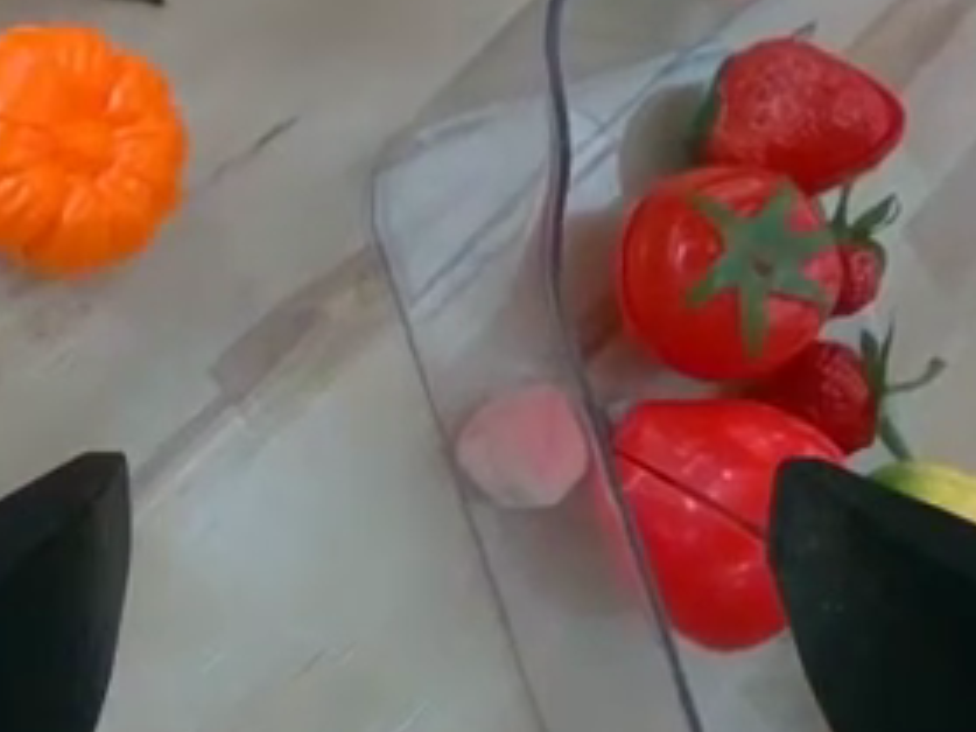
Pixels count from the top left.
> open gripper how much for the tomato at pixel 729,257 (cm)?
5.3 cm
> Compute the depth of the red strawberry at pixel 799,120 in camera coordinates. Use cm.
29.4 cm
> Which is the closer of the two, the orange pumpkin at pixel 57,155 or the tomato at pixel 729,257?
the orange pumpkin
